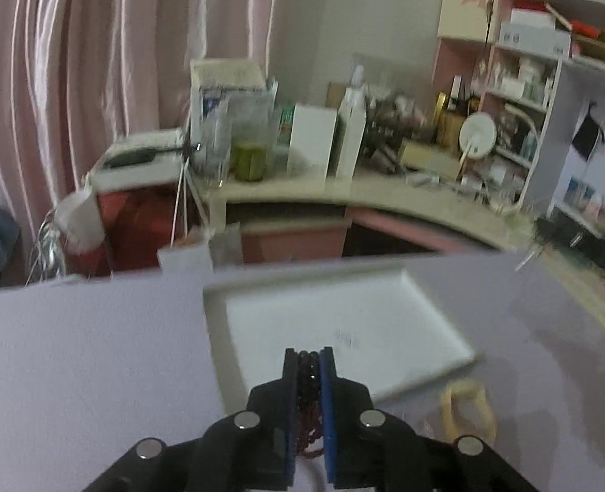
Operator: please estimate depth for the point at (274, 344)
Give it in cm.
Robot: 34.1 centimeters
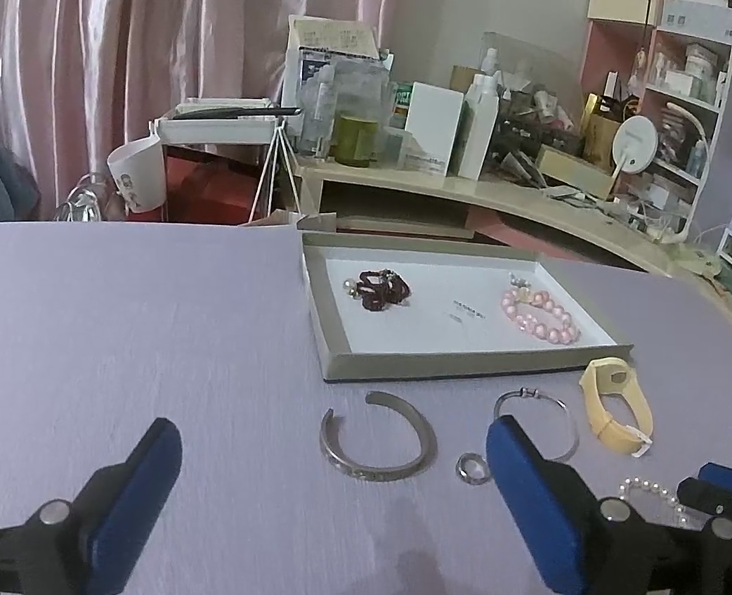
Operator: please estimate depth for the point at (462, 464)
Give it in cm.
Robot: 24.8 centimeters
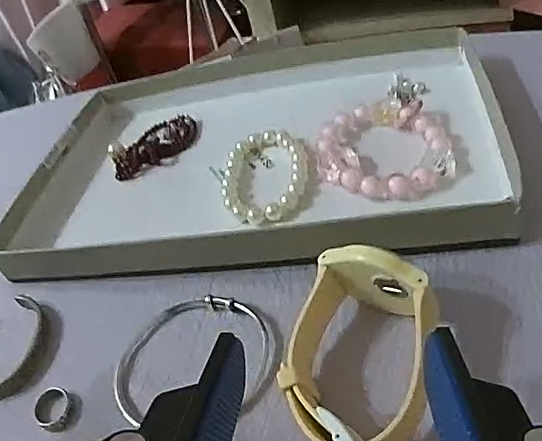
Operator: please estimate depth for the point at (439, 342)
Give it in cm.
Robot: 10.9 centimeters
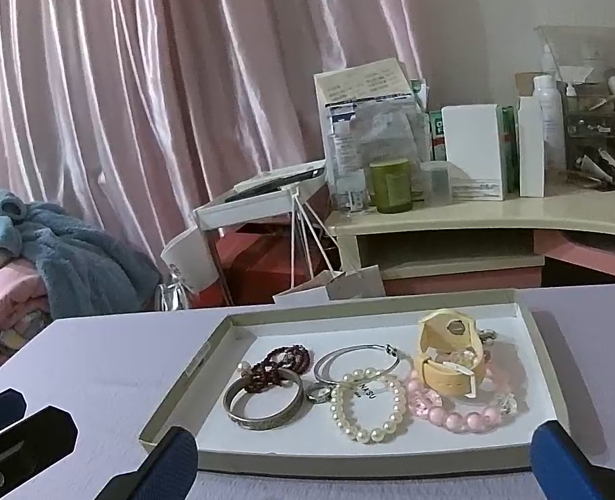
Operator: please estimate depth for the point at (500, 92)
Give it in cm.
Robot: 95.4 centimeters
